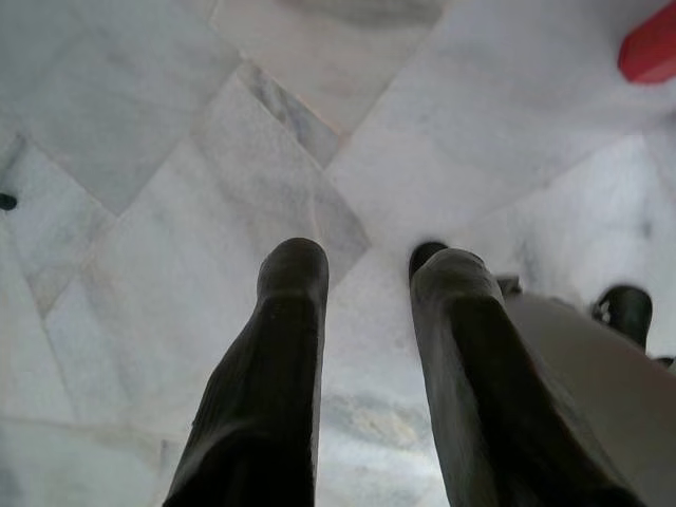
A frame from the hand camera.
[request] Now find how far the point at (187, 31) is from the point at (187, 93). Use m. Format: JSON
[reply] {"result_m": 0.087}
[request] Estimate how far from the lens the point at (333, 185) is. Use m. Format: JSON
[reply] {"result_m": 0.613}
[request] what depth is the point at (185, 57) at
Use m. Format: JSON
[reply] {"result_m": 0.619}
